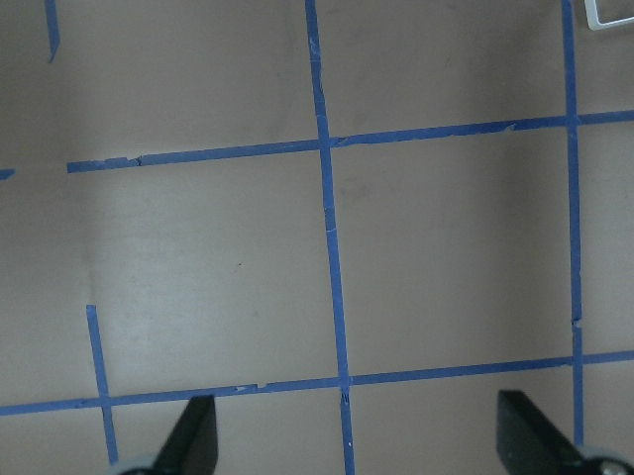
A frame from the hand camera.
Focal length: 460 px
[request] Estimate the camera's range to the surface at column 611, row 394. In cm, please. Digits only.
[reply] 47.3
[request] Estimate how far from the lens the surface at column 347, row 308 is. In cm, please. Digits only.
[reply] 46.3
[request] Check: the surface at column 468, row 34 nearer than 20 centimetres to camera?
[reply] no
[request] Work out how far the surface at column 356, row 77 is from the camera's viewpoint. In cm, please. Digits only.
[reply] 43.5
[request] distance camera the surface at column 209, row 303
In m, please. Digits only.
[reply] 0.462
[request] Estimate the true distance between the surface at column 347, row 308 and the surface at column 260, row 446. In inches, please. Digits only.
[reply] 6.8
